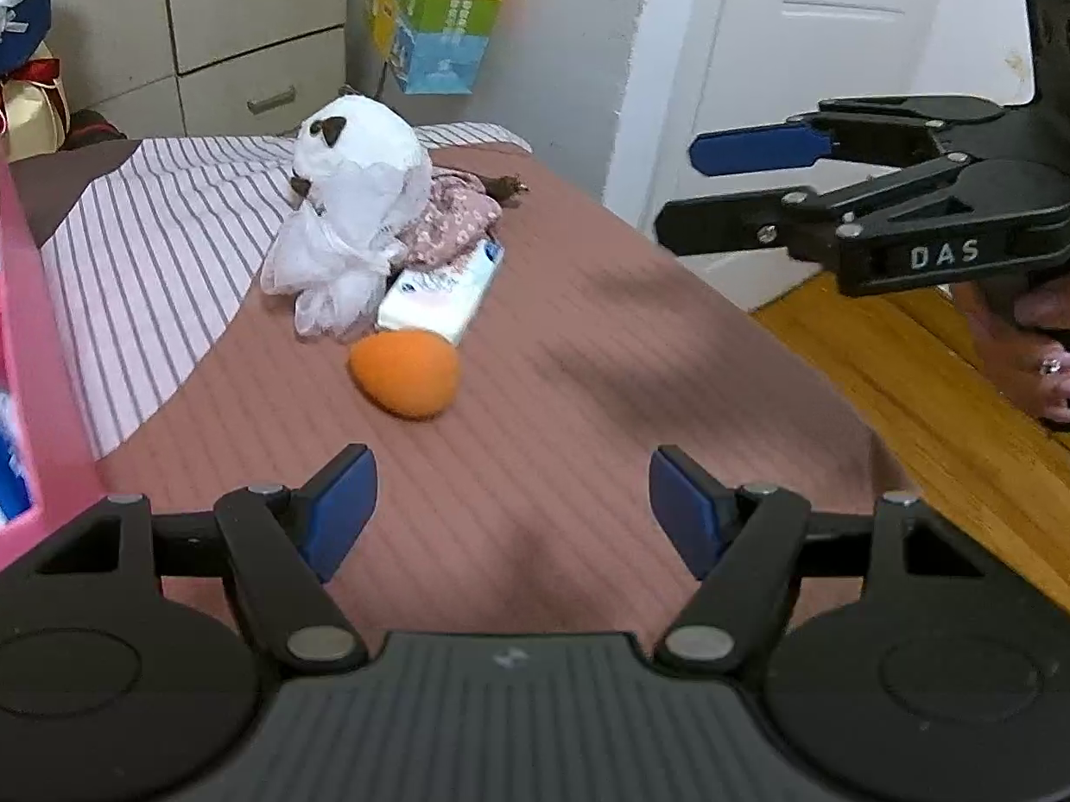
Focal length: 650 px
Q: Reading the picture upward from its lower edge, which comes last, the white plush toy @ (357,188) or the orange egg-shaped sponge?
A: the white plush toy
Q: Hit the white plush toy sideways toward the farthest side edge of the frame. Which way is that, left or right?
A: right
